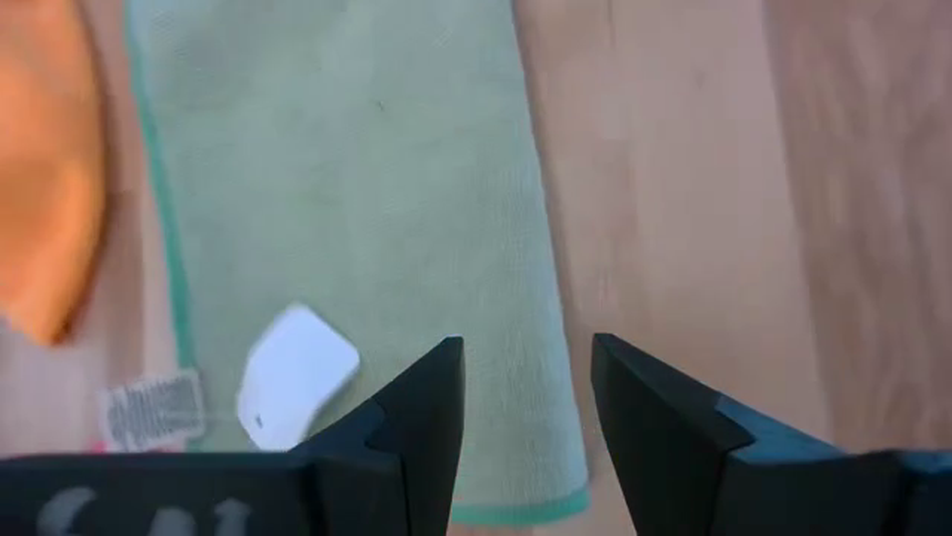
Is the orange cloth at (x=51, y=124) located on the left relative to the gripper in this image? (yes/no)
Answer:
Yes.
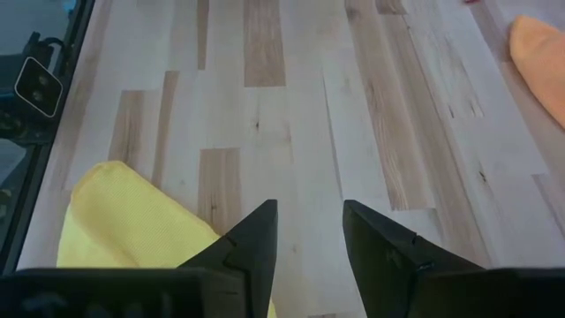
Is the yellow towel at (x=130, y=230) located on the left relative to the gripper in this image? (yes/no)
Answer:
Yes.
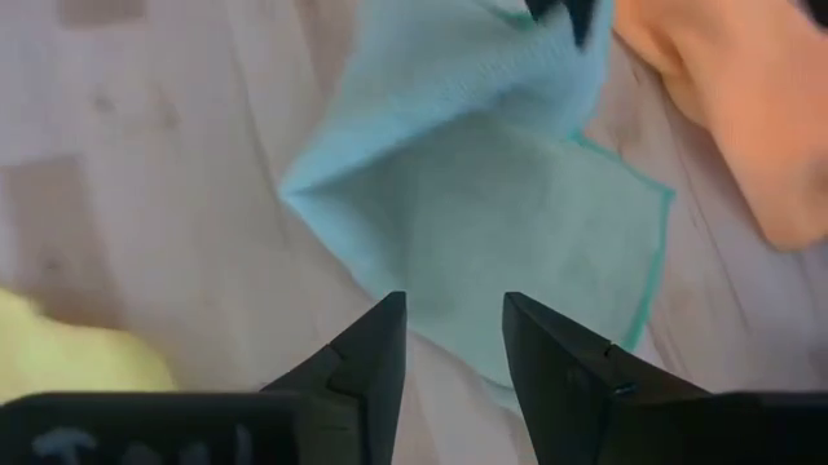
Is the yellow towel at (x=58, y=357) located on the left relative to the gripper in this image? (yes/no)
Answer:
Yes.
